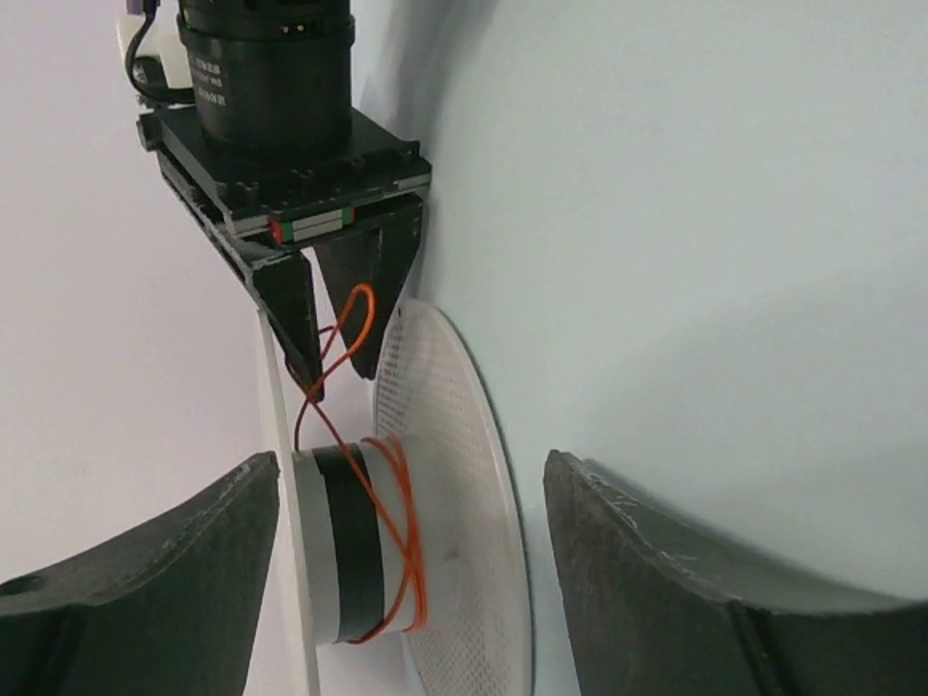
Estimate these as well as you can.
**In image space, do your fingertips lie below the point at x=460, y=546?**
no

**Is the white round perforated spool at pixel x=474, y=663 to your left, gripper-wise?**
no

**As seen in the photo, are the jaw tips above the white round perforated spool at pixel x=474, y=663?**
yes

